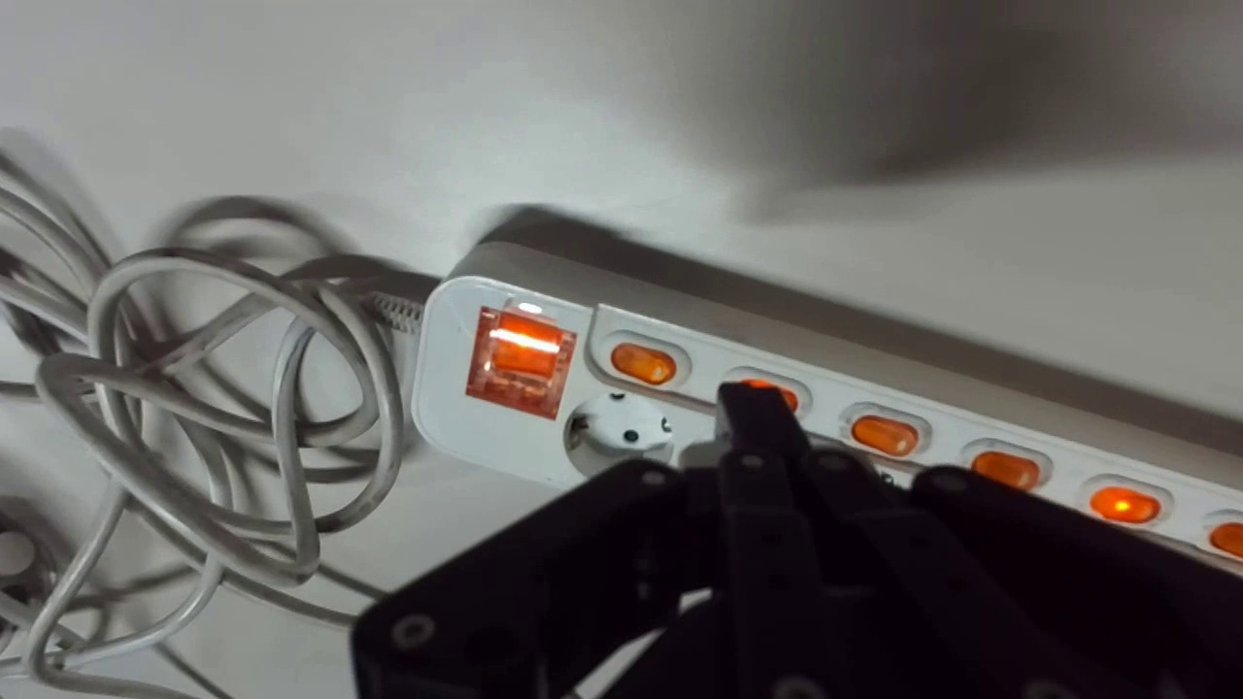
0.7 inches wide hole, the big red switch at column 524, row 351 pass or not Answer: no
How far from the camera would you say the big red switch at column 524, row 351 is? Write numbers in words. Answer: nine inches
